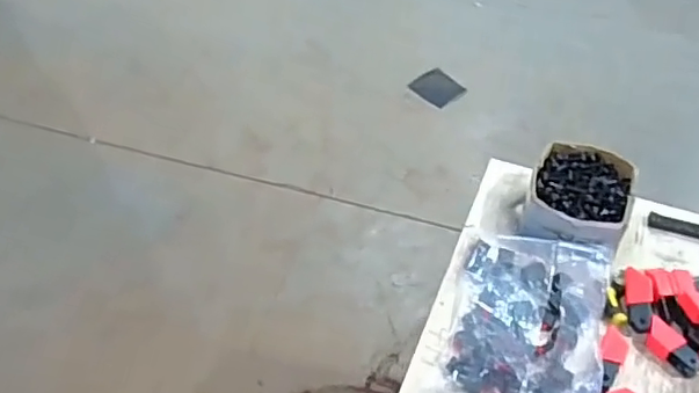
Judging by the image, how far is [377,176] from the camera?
213.7cm

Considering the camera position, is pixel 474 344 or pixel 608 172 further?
pixel 608 172

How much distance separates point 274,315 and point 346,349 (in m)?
0.212

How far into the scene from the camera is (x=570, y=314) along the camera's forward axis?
2.774 feet

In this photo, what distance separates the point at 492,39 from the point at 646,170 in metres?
0.789

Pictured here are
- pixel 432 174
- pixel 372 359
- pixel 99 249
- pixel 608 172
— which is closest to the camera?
pixel 608 172

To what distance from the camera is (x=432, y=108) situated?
2343 mm

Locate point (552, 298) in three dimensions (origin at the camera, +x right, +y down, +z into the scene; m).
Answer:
(0.264, 0.133, 0.864)

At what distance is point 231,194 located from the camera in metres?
2.018

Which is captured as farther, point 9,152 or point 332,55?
point 332,55

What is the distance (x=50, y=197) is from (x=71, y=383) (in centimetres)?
49.6

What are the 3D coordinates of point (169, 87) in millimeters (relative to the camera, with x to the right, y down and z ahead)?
(-570, -355, 2348)

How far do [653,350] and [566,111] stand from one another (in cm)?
171.7

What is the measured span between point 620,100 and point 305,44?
3.865 ft

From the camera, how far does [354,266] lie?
1.900 meters

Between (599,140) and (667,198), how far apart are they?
13.05 inches

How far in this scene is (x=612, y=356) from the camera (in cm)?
81.9

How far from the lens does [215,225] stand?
1.966 m

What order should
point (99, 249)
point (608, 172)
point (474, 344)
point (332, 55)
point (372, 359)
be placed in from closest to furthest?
point (474, 344) < point (608, 172) < point (372, 359) < point (99, 249) < point (332, 55)

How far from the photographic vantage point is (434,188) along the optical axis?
2111mm

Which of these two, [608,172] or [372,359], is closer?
[608,172]

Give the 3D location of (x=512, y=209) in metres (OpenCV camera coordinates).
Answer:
(0.246, 0.019, 1.006)

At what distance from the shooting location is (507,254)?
933 mm
